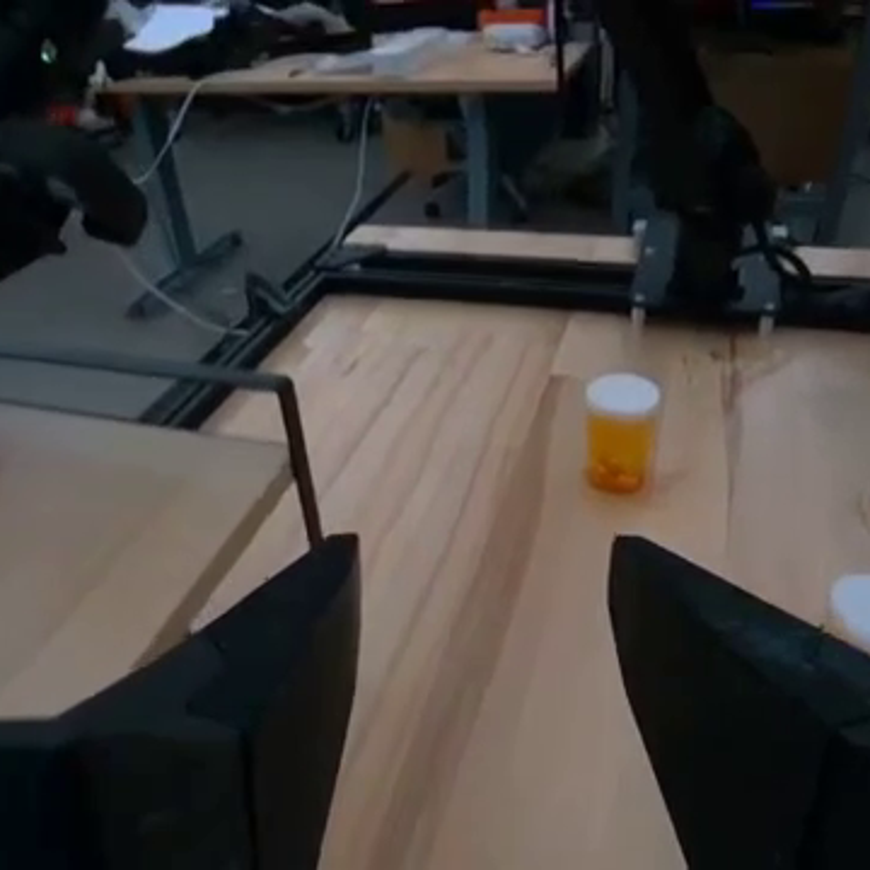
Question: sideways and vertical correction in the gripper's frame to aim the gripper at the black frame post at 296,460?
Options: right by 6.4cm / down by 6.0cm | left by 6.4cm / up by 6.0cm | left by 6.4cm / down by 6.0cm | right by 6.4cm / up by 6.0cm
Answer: left by 6.4cm / down by 6.0cm

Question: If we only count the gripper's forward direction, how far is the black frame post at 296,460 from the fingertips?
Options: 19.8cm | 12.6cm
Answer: 19.8cm

